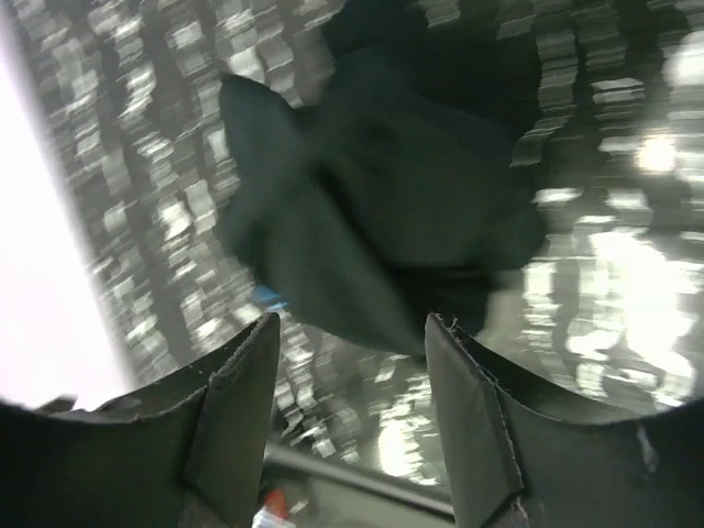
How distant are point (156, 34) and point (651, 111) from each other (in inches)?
17.06

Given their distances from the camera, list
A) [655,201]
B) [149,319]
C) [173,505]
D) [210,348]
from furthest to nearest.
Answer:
[149,319]
[210,348]
[655,201]
[173,505]

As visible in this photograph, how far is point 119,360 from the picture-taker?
2.354 ft

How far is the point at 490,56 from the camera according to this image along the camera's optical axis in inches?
10.93

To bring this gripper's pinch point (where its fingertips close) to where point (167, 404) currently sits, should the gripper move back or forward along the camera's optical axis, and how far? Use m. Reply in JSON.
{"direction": "back", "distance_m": 0.073}

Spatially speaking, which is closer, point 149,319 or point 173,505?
point 173,505

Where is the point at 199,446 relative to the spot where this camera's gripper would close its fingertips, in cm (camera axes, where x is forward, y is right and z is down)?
(-7.4, -2.6, 1.2)

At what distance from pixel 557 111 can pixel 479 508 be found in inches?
9.99

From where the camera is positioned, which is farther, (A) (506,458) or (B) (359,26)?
(B) (359,26)

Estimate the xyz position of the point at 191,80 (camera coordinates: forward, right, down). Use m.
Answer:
(0.419, -0.161, -0.184)

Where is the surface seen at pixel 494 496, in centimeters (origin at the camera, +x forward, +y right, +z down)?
(7.9, 2.6, 4.2)

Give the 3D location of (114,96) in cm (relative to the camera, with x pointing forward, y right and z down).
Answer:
(48.9, -27.7, -19.8)

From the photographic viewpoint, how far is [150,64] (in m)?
0.44

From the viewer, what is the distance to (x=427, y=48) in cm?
29.6

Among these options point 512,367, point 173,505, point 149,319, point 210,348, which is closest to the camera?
point 173,505

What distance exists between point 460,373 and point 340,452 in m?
0.44

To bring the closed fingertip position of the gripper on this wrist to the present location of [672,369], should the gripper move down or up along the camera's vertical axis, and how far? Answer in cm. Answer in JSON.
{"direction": "down", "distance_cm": 4.8}

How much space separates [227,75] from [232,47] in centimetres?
2.5

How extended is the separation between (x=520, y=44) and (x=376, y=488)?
0.45 m

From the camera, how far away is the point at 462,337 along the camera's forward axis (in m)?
0.12

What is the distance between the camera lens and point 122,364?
2.359 feet

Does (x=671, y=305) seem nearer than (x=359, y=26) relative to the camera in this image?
Yes

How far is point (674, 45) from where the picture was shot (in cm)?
22.9

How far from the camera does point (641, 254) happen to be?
0.887ft

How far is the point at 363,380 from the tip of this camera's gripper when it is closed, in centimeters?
30.2

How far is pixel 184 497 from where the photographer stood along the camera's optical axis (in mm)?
69

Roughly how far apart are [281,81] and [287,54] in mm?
23
